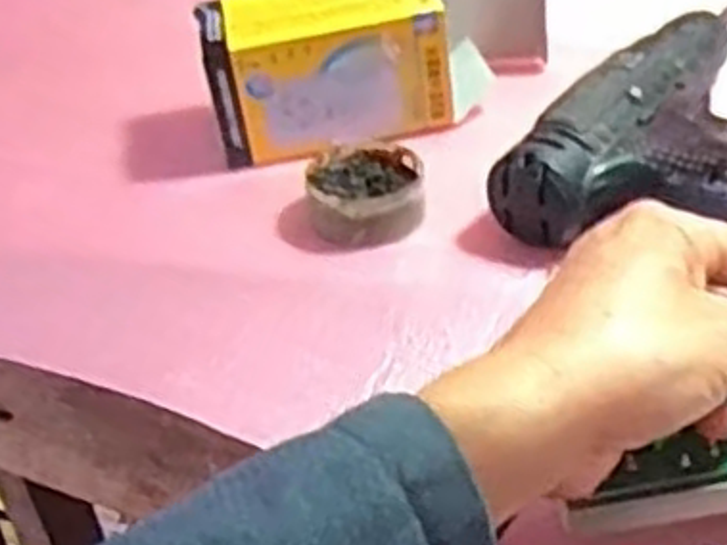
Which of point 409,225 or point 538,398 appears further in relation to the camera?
point 409,225

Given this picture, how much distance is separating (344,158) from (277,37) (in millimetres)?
67

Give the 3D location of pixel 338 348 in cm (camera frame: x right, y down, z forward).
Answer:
(-1.0, 3.1, 48.9)

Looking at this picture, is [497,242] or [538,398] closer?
[538,398]

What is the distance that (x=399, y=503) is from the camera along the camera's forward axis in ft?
1.020

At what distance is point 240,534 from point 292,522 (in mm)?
14

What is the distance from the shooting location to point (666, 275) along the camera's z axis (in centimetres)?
36.3

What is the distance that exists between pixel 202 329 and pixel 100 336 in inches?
1.66

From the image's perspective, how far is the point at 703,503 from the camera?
0.399 m

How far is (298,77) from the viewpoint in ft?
1.860

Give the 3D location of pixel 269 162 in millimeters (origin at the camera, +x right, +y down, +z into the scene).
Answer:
(-47, -56, 595)

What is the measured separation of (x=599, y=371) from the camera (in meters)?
0.330

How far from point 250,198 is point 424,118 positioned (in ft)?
0.317

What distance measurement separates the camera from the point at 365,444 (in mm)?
317

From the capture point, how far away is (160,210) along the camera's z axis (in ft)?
1.915

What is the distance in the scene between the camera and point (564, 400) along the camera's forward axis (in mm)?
327

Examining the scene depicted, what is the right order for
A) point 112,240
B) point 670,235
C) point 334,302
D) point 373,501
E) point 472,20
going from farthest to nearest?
point 472,20, point 112,240, point 334,302, point 670,235, point 373,501

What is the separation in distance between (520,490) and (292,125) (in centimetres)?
28.5

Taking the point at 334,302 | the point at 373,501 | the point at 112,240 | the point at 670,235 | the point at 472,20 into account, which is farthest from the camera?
the point at 472,20

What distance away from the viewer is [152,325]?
0.502 metres

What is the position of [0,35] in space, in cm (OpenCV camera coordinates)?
(-22.0, -14.4, 71.8)

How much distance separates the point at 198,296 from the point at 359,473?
222 mm
